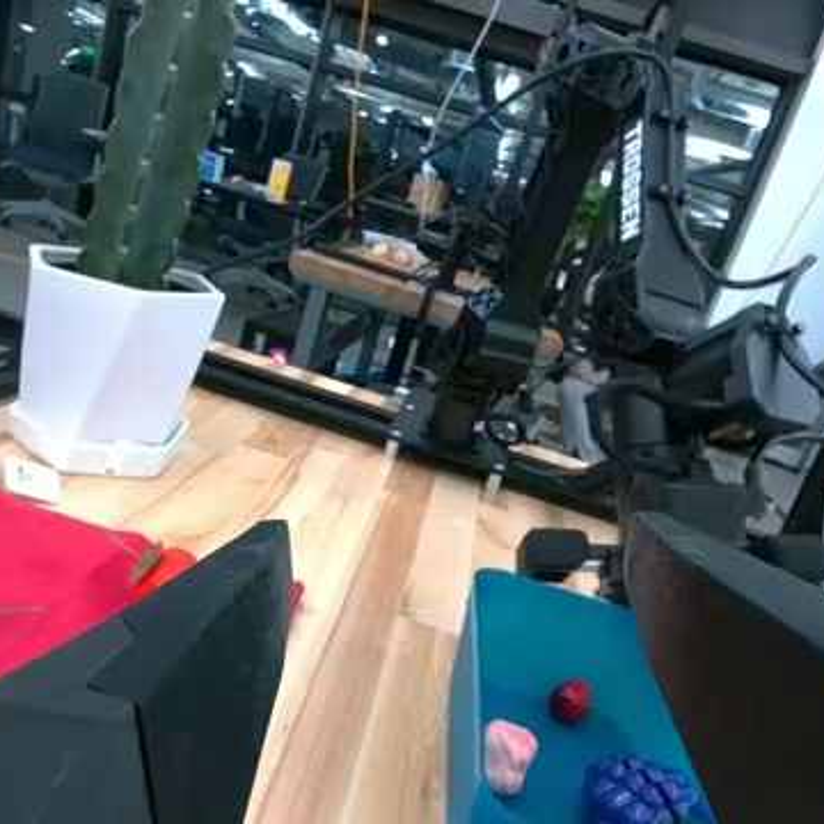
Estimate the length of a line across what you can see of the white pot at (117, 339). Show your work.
Physical size ≈ 11.7 cm
Opposite edges: (21, 350), (189, 384)
Apparent size = √((189 − 21)² + (384 − 350)²) = 171 px
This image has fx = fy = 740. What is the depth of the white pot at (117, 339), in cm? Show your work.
Depth = focal length × physical size ÷ apparent size = 740 × 11.7 ÷ 171 = 50.6 cm
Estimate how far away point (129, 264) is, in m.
0.523
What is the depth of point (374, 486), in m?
0.673
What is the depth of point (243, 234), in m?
4.358
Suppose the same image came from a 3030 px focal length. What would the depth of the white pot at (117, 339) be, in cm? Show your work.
Depth = focal length × physical size ÷ apparent size = 3030 × 11.7 ÷ 171 = 207.3 cm
